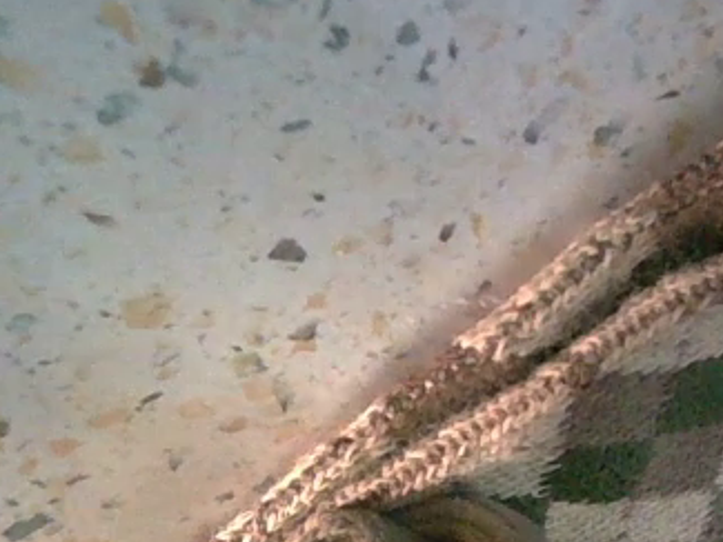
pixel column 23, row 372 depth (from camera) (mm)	70
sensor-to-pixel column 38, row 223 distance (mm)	63
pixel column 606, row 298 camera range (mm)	78
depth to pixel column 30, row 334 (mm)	68
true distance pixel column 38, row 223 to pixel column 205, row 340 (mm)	17
